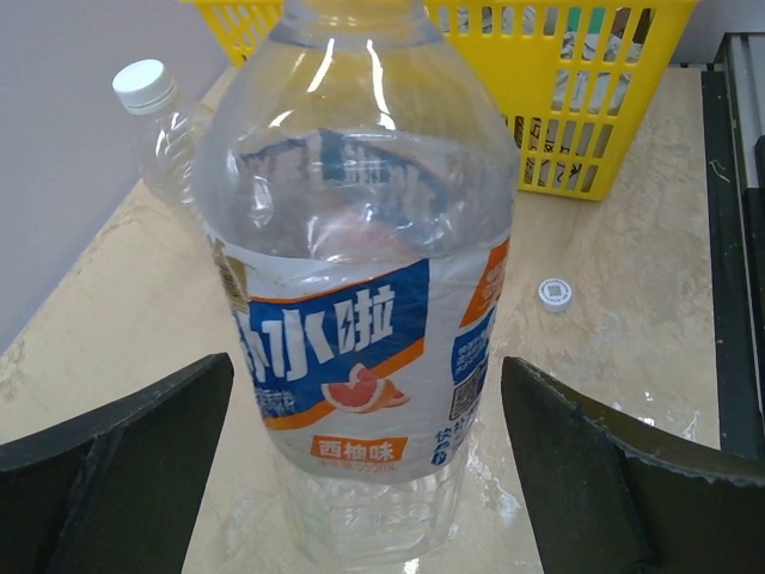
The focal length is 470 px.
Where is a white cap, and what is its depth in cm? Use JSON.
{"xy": [145, 86], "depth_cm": 32.4}
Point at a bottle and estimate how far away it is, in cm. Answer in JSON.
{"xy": [354, 184], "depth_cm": 7.4}
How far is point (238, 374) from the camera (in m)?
0.448
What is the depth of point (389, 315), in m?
0.081
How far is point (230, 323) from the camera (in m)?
0.484
